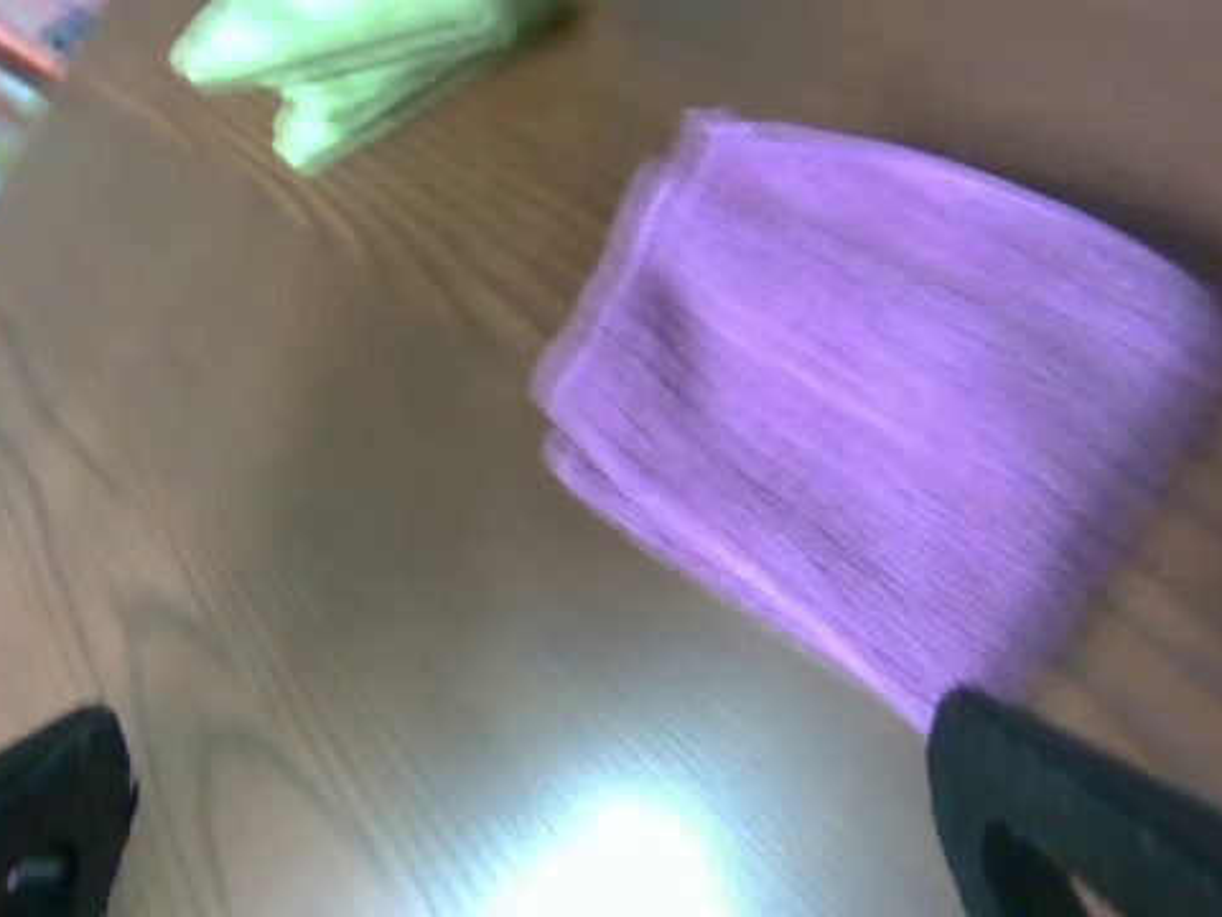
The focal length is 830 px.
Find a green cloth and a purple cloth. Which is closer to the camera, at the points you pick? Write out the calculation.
Green cloth: at (360, 59), depth ≈ 37.7 cm
Purple cloth: at (877, 380), depth ≈ 20.0 cm
Comparison: 20.0 < 37.7
Answer: purple cloth
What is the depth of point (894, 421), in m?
0.197
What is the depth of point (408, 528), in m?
0.333
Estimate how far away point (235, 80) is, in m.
0.393
